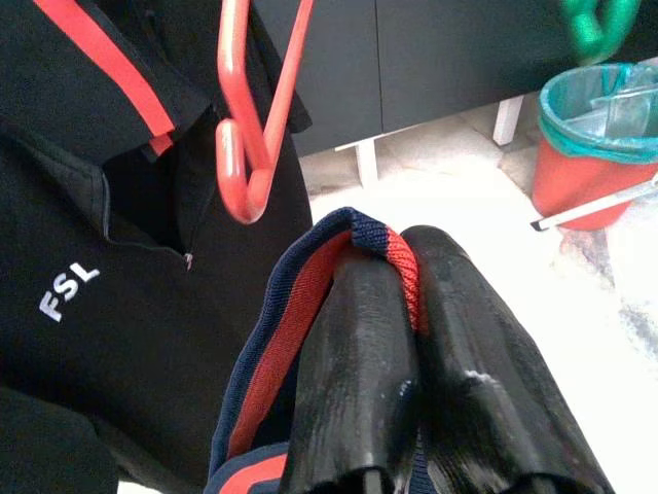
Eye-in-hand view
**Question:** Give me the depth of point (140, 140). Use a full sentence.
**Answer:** Point (140, 140) is at a depth of 22.2 cm.

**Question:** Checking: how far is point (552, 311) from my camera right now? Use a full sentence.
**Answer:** Relative to the camera, point (552, 311) sits at a depth of 81.6 cm.

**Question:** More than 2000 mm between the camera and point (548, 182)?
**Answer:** No

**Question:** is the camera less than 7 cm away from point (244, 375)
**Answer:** No

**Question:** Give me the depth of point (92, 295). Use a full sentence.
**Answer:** Seen from the camera, point (92, 295) lies at a depth of 27.5 cm.

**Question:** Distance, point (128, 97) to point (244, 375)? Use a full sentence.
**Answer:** The real-world distance between point (128, 97) and point (244, 375) is approximately 16.7 cm.

